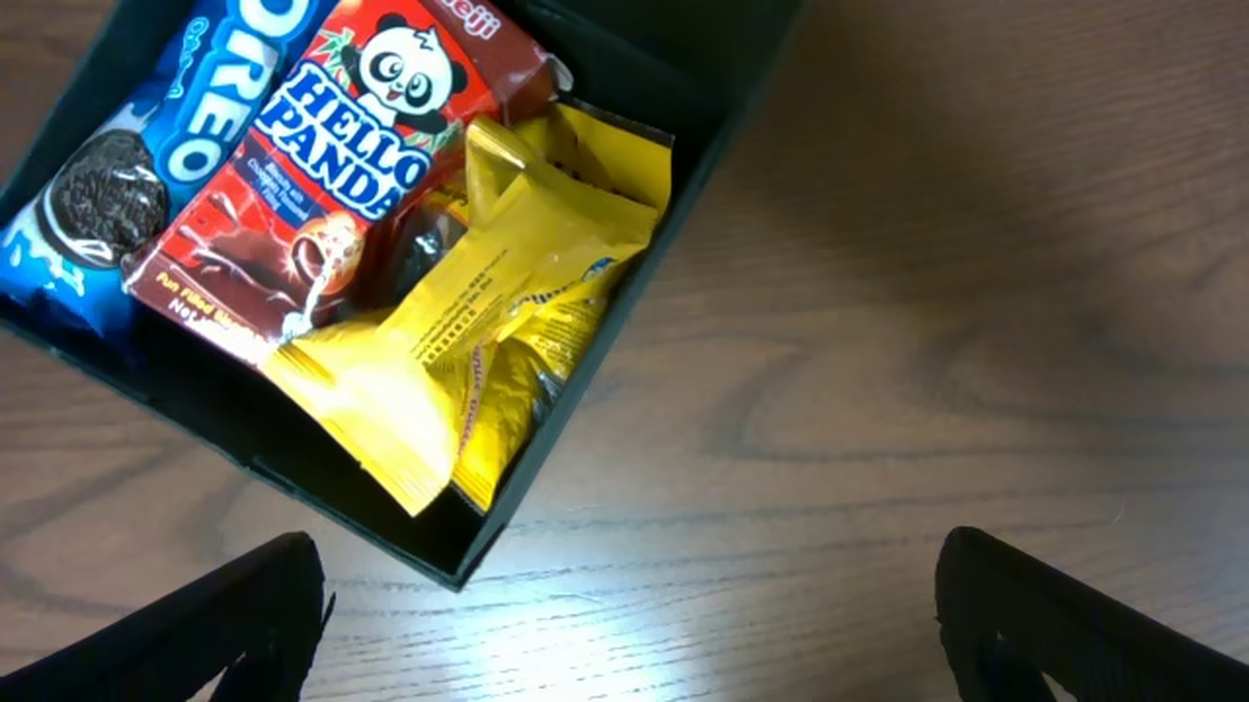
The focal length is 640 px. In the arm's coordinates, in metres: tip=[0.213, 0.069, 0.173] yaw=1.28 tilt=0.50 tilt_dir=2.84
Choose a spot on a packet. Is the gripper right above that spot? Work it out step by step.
Packet: at (127, 182)
Going straight down, the gripper lands at: (619, 457)
Offset right in the picture ≈ -0.157 m
Offset up in the picture ≈ 0.094 m
Picture right, in the arm's axes = (cos(yaw), sin(yaw)) = (cos(1.28), sin(1.28)) = (0.287, 0.958)
Picture up, in the arm's axes = (-sin(yaw), cos(yaw)) = (-0.958, 0.287)
Move = offset right × picture right + offset up × picture up = -0.157 × (0.287, 0.958) + 0.094 × (-0.958, 0.287) = (-0.135, -0.123) m
Target = tip + move = (0.213, 0.069) + (-0.135, -0.123) = (0.078, -0.054) m
Distance to move = √((-0.135)² + (-0.123)²) = 0.183 m
Lined up (within 0.02 m)? 0.183 ≥ 0.02, so no
